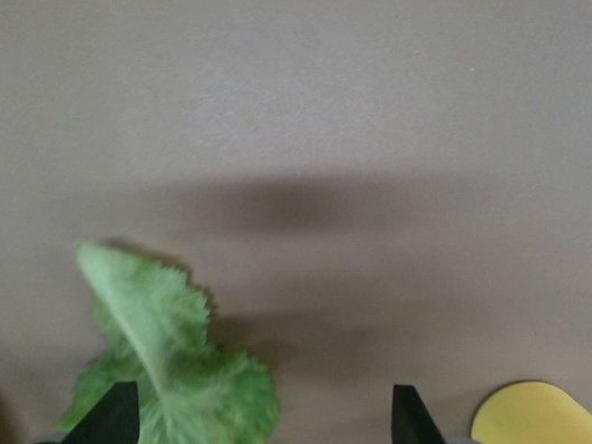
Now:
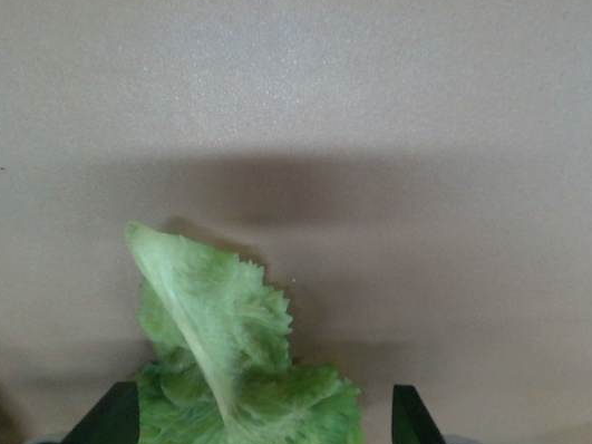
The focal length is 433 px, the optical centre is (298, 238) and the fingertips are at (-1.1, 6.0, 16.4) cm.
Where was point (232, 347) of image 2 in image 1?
[161, 334]
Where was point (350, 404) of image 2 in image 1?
[265, 381]
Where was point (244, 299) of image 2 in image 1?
[170, 297]
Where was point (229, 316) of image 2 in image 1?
[156, 310]
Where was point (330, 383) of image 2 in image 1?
[240, 361]
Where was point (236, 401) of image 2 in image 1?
[168, 377]
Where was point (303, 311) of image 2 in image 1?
[222, 306]
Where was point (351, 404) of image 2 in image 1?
[266, 381]
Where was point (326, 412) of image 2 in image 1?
[246, 388]
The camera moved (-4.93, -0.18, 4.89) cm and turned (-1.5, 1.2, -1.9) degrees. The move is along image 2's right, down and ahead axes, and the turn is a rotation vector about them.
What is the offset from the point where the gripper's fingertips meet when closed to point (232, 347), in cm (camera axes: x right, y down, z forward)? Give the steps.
Match in image 1: (161, 334)
Lens distortion: small
Corrected for the turn = (161, 334) rotated by (1.5, -1.2, 1.9) degrees = (149, 318)
Parallax in x = 149 − 232 = -83 px
Pixels from centre = 149 − 298 = -149 px
Depth = (focal length × move right − pixels from centre × move ahead) ÷ parallax = (433 × (-4.93) − (-149) × 4.89) ÷ (-83) = (-2134.69 − (-728.61)) ÷ (-83) = -1406.08 ÷ (-83) = 16.9 cm
Right of the camera = (x − centre x) × depth ÷ focal length = (232 − 298) × 16.9 ÷ 433 = -2.6 cm
Down from the camera = (y − centre y) × depth ÷ focal length = (347 − 238) × 16.9 ÷ 433 = 4.3 cm
Offset = (right, down, depth) − fingertips = (-2.6, 4.3, 16.9) − (-1.1, 6.0, 16.4) = (-1.5, -1.7, 0.5) cm
Is that point where the fingertips would close? maybe
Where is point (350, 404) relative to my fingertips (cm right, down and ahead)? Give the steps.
Match in image 1: (265, 381)
Lens distortion: small
Corrected for the turn = (265, 381) rotated by (1.5, -1.2, 1.9) degrees = (252, 367)
Parallax in x = 252 − 350 = -98 px
Pixels from centre = 252 − 298 = -46 px
Depth = (focal length × move right − pixels from centre × move ahead) ÷ parallax = (433 × (-4.93) − (-46) × 4.89) ÷ (-98) = (-2134.69 − (-224.94)) ÷ (-98) = -1909.75 ÷ (-98) = 19.5 cm
Right of the camera = (x − centre x) × depth ÷ focal length = (350 − 298) × 19.5 ÷ 433 = 2.3 cm
Down from the camera = (y − centre y) × depth ÷ focal length = (404 − 238) × 19.5 ÷ 433 = 7.5 cm
Offset = (right, down, depth) − fingertips = (2.3, 7.5, 19.5) − (-1.1, 6.0, 16.4) = (3.4, 1.5, 3.1) cm
Is that point where the fingertips would close? no
